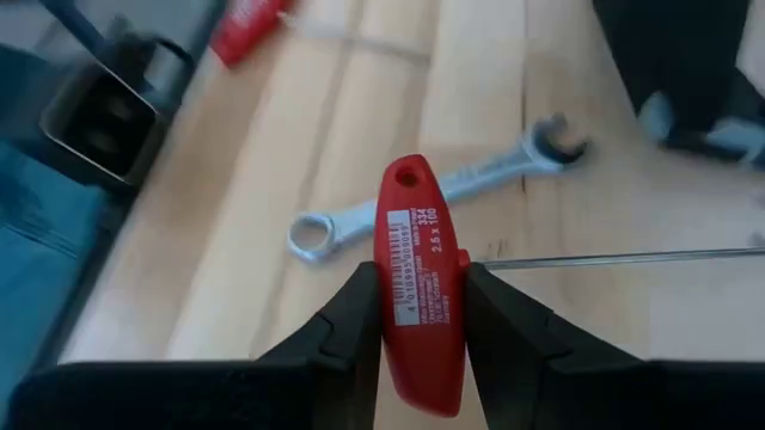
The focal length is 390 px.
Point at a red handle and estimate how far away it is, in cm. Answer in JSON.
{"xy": [421, 260], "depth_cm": 10.1}
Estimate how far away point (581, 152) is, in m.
0.157
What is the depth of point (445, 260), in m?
0.102
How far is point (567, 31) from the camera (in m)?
0.186
